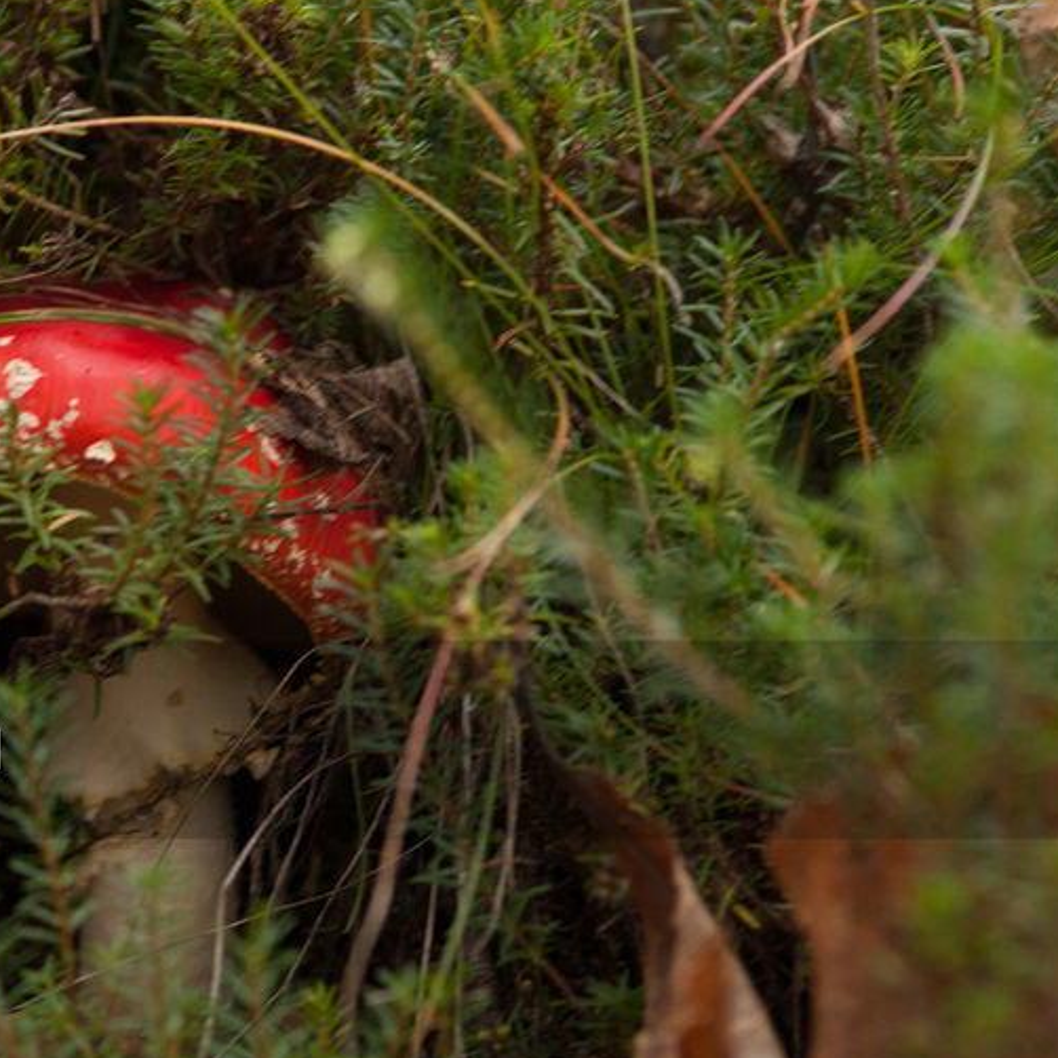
### How far does the camera sit from the twig near 424,730? Round it.
roughly 0.40 meters

### Can you tell if the red mushroom cap is more than 0.31 meters away from the camera?
yes

### Along the viewing direction, how far away is the mushroom near 110,454? Round it.
roughly 0.43 meters

### distance from camera to the white mushroom stem? Round it.
roughly 0.48 meters

### Which one is farther, camera-wise: point 947,993 or point 555,991?
point 555,991

### Estimate the camera's range to point 294,395. Round it.
roughly 0.45 meters

### Depth estimate for point 329,89, please. Round it.
roughly 0.46 meters

### How far is the white mushroom stem near 159,793 away from the red mushroom cap near 55,409? Round it.
roughly 0.08 meters

